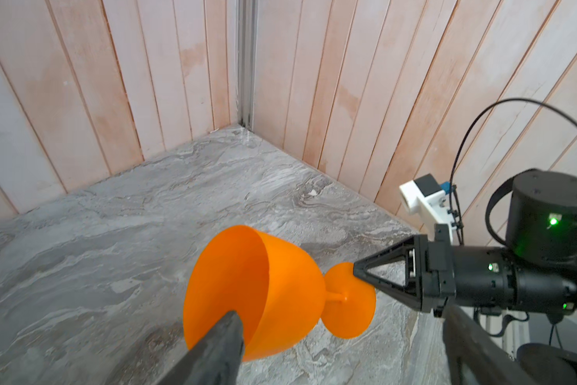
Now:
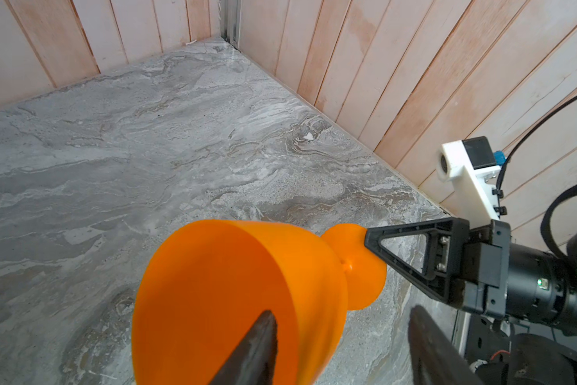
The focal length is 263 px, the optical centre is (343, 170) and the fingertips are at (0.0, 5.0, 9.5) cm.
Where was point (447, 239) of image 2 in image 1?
[413, 252]
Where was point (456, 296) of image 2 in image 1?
[422, 290]
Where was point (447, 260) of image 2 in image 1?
[415, 267]
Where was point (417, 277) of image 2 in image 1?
[397, 288]
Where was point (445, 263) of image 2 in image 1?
[414, 270]
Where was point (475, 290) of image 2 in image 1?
[430, 277]
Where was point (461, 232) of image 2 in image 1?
[422, 244]
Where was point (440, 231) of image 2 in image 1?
[406, 247]
